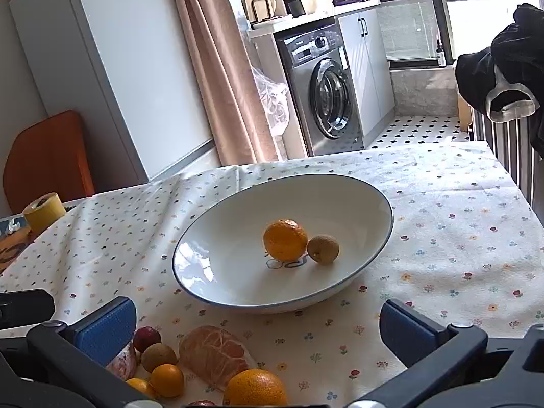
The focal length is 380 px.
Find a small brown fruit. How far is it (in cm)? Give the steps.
Pixel: (323, 249)
Edge pixels: (309, 238), (335, 258)
Size in the image = √((335 − 309)² + (258 − 238)²) = 33 px
Actual size ≈ 3.0 cm
Distance from the camera = focal length × actual size ÷ size in the image = 380 × 3.0 ÷ 33 = 34.5 cm
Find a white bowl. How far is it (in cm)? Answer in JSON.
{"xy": [225, 240], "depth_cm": 40.6}
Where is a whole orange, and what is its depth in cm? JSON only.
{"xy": [255, 388], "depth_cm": 20.5}
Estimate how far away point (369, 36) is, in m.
2.30
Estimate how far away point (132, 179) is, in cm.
121.5
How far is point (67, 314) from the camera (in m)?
0.37
